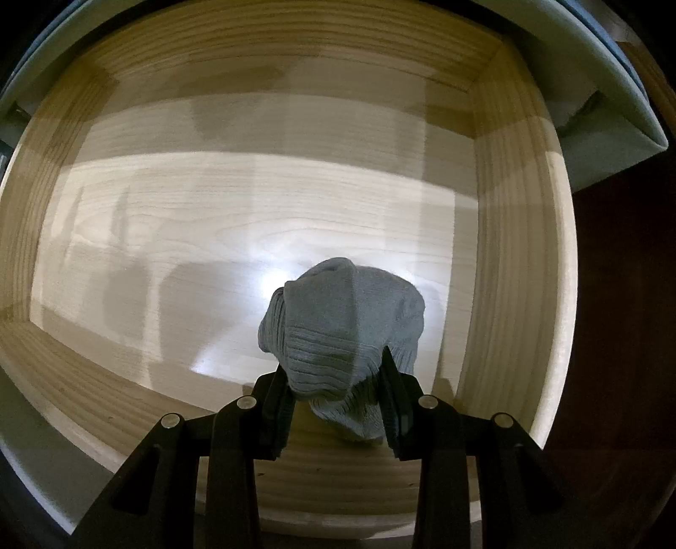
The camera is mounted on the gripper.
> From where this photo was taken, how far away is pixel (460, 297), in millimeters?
Approximately 127 mm.
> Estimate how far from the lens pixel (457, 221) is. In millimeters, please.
I'd estimate 130 mm.
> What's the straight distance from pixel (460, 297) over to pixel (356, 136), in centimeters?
About 10.5 cm, straight-line.
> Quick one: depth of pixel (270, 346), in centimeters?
Around 9.5 cm.
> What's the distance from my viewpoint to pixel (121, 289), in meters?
It's about 0.116 m away.
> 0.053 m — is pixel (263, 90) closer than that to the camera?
no
